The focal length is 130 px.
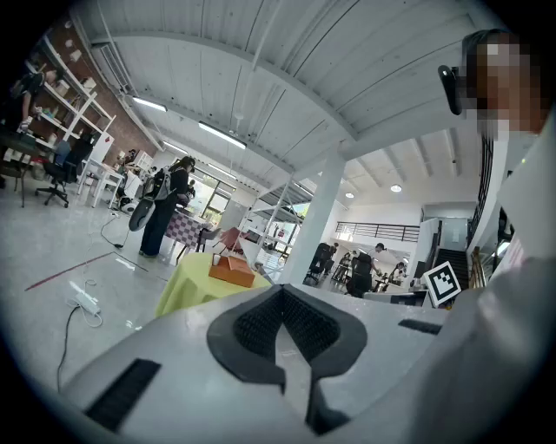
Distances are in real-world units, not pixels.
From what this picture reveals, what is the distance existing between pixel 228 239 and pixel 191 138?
12.600 ft

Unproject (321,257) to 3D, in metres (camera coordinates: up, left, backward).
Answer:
(-1.169, -1.321, -3.786)

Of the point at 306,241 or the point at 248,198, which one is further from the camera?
the point at 248,198

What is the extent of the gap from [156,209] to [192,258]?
4.500ft

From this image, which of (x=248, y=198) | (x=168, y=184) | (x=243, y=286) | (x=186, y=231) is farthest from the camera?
(x=248, y=198)

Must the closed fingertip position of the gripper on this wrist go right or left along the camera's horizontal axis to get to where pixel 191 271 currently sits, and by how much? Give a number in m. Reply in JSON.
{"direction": "left", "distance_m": 0.440}

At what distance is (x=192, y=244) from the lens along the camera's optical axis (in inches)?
72.06

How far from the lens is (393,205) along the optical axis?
5523 millimetres

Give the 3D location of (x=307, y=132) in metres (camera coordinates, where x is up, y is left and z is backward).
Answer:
(1.608, -0.538, -2.166)

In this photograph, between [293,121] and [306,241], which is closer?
[306,241]

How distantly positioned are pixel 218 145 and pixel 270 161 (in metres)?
2.023

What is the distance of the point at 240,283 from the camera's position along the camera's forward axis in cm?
68.3

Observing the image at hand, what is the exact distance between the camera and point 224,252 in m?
3.674

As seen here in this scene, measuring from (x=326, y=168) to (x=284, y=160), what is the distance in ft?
5.278

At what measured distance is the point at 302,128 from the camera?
6.981 feet

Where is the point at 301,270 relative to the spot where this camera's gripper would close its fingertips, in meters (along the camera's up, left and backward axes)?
(-0.667, -0.306, -1.608)

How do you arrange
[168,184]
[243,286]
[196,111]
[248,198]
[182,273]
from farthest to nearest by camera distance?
[248,198] → [196,111] → [168,184] → [243,286] → [182,273]

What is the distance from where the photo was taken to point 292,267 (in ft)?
5.536

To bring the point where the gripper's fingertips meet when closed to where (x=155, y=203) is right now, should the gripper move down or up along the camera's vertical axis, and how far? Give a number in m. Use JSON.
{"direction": "up", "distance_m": 0.258}

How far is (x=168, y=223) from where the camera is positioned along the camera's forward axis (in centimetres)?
173.0

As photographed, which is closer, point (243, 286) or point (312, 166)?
point (243, 286)

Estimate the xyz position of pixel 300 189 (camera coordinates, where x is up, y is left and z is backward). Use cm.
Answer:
(47.0, -35.5, -207.9)

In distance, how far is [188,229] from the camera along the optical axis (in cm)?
182.6

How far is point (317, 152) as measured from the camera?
2575 mm

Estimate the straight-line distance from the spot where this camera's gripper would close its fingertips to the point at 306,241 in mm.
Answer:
1708

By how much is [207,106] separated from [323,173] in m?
2.914

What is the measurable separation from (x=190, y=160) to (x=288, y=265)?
2.152m
